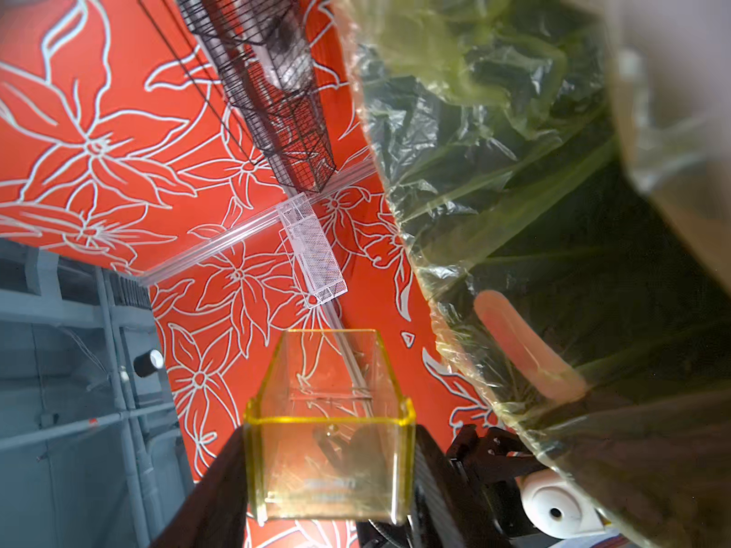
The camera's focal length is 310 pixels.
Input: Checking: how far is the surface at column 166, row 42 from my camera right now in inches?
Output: 14.9 inches
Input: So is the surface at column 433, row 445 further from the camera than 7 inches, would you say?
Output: no
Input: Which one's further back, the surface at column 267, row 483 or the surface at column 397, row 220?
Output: the surface at column 397, row 220
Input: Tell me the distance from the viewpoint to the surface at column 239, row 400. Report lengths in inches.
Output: 31.0 inches
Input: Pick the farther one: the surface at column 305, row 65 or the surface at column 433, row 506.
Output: the surface at column 305, row 65
